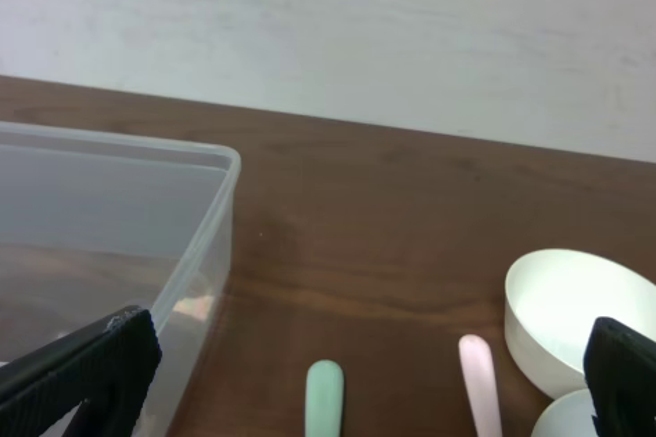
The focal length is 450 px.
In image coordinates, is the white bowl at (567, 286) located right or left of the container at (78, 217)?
right

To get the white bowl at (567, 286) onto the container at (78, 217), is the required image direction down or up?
up

